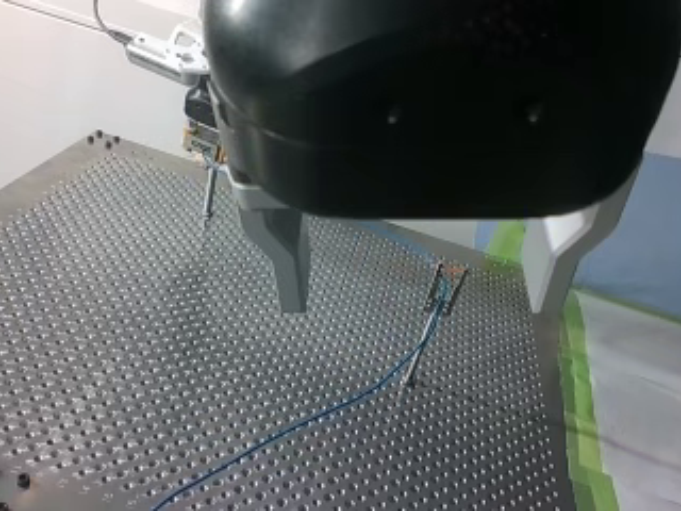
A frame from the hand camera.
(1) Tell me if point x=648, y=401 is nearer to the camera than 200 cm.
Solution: yep
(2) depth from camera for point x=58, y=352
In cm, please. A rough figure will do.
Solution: 67 cm, roughly.
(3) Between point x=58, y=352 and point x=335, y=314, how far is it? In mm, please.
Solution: Roughly 330 mm.
